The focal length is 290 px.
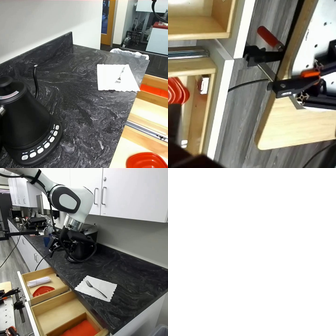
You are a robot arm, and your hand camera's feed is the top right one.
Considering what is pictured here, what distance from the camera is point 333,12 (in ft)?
1.602

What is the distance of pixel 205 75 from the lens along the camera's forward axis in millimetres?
588

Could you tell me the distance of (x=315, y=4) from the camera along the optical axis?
46.4 centimetres

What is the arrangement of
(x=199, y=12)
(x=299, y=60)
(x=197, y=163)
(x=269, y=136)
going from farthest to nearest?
1. (x=269, y=136)
2. (x=199, y=12)
3. (x=299, y=60)
4. (x=197, y=163)

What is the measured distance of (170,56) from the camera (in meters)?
0.570

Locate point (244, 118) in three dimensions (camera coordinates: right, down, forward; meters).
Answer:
(-0.055, 0.233, 1.946)

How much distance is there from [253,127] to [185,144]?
1322 millimetres

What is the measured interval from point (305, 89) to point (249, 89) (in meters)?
1.289

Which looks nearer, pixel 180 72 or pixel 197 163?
pixel 197 163

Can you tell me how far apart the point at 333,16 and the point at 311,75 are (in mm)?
107

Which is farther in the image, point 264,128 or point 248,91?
point 248,91

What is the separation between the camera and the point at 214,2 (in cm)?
56.5

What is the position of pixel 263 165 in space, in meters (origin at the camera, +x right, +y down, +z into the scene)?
(0.087, 0.662, 2.367)

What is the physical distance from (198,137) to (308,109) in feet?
0.885

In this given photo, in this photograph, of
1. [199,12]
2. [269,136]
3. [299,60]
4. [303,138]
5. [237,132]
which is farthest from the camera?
[237,132]

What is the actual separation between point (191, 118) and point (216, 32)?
25.4 centimetres

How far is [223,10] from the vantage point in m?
0.537

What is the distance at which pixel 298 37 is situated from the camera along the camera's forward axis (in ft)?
1.643

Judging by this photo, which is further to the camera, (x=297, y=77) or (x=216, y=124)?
(x=216, y=124)

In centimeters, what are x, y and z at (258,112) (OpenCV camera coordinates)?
(4.1, 19.0, 197.2)

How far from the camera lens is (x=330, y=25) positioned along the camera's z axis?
1.649 ft

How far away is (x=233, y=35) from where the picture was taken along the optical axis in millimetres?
534

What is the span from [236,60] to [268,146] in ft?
0.682
